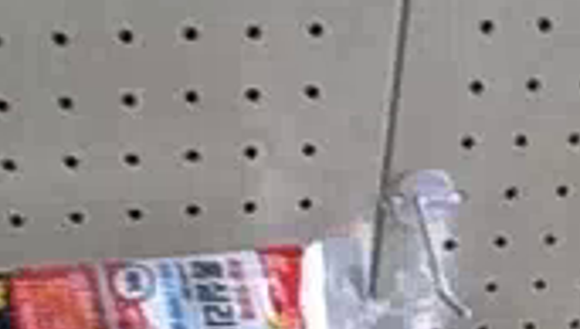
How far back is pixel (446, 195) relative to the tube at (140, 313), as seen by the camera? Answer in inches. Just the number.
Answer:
4.9
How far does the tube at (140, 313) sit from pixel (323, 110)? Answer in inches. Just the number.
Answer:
5.7
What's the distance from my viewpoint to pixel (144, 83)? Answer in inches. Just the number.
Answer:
13.5
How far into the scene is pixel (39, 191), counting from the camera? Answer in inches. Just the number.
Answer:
13.7
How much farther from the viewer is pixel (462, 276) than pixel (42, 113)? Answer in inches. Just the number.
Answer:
3.3
